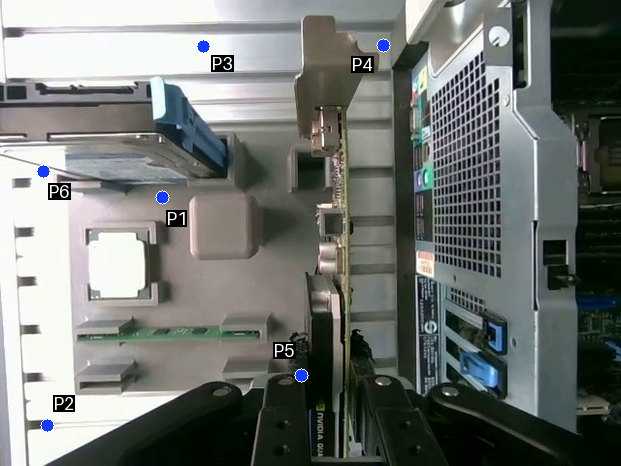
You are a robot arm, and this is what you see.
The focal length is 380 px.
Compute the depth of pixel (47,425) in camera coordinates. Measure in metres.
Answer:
roughly 0.318 m
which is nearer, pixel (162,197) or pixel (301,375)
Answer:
pixel (301,375)
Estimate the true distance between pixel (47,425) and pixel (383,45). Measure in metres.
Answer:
roughly 0.424 m
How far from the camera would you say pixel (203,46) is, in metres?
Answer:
roughly 0.309 m
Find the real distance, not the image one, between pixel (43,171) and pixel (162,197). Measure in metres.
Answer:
roughly 0.103 m
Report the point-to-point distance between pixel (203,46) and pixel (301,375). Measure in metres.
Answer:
roughly 0.288 m
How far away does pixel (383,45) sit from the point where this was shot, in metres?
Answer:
roughly 0.312 m
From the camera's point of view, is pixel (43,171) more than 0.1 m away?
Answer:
yes
